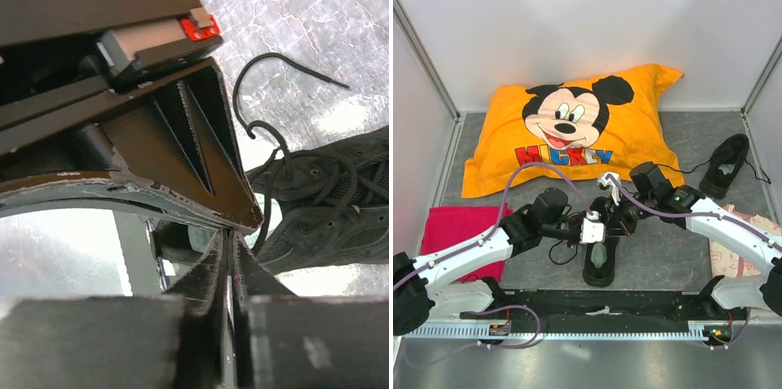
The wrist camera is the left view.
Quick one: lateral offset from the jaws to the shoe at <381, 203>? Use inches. Best guess: 3 in right.
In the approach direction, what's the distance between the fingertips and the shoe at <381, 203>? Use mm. Estimated 35 mm.
